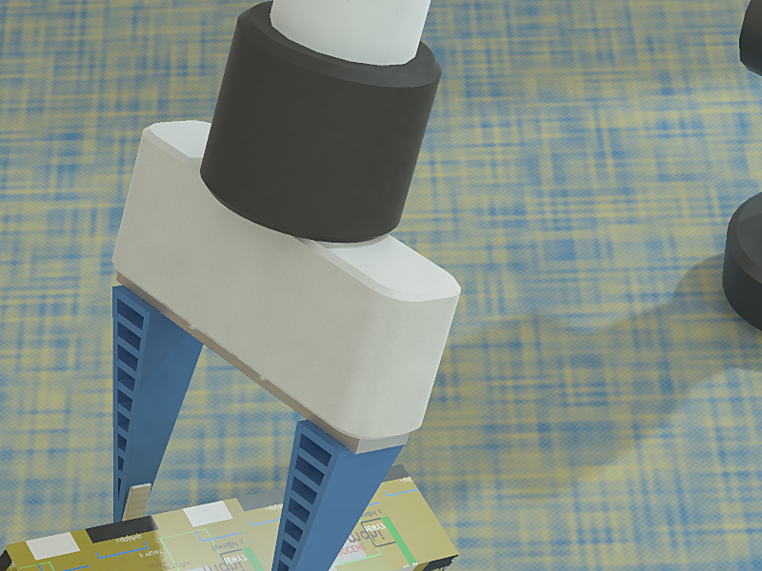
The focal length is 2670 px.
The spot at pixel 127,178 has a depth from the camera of 1265 mm.
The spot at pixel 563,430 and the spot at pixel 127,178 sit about 259 mm from each other.
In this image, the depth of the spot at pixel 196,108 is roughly 1302 mm.
